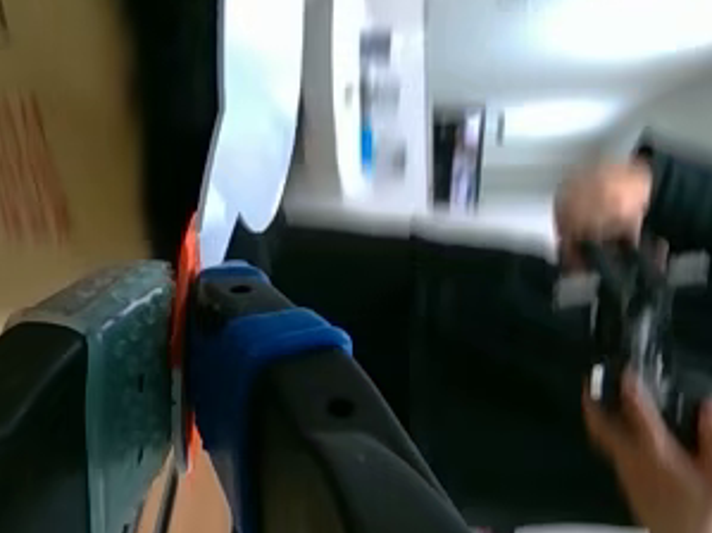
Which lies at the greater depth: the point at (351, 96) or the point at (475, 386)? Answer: the point at (351, 96)
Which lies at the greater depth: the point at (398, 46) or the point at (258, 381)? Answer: the point at (398, 46)
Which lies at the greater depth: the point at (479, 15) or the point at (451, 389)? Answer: the point at (479, 15)
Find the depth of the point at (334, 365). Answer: roughly 0.086 m
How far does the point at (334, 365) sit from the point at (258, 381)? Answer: roughly 0.007 m
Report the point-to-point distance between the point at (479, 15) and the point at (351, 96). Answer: roughly 0.486 m
